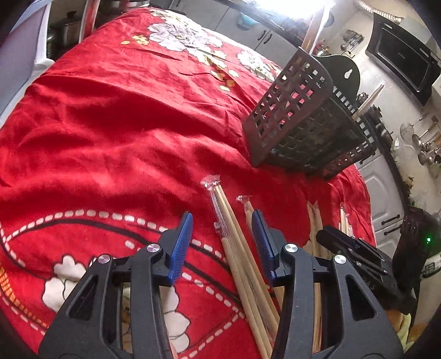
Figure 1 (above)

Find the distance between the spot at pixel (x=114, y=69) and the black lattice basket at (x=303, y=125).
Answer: Roughly 212 mm.
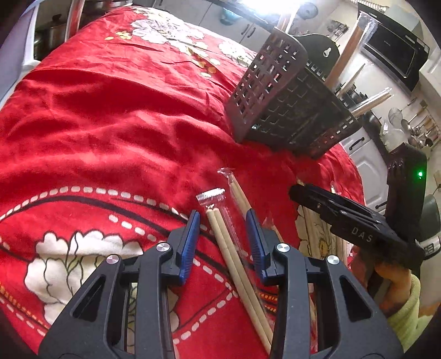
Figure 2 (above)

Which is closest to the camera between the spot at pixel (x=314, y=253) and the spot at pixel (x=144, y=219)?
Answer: The spot at pixel (x=144, y=219).
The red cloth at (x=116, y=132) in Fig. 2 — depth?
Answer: Roughly 108 mm.
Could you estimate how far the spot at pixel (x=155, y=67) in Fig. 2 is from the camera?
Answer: Roughly 171 mm.
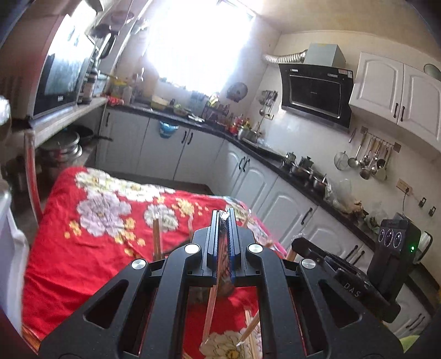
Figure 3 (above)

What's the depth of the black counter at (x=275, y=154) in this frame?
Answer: Roughly 1575 mm.
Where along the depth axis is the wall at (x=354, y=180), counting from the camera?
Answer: Roughly 1129 mm.
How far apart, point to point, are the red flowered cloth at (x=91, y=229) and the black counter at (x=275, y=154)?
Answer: Roughly 1560 mm.
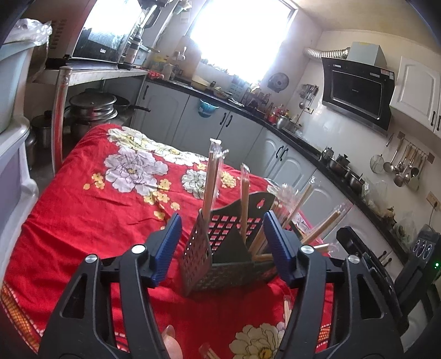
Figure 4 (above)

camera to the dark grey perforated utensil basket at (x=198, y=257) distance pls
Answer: Roughly 187 mm.
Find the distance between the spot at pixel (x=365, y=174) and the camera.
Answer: Roughly 1077 mm.
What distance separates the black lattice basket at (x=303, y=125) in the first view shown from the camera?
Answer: Roughly 136 mm.
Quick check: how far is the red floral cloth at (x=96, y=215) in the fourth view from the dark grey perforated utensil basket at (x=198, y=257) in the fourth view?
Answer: Roughly 198 mm.
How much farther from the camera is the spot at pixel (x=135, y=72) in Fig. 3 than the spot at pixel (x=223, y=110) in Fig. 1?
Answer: 1130 mm.
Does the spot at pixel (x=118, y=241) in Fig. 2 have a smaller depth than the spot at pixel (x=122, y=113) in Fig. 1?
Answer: Yes.
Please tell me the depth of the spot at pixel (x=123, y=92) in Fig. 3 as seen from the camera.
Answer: Roughly 1352 mm.
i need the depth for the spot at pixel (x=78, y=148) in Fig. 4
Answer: Roughly 327 mm.
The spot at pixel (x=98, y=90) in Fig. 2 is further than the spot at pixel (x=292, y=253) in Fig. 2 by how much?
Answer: Roughly 39 mm.
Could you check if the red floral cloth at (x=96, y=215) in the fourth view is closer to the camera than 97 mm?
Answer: No.
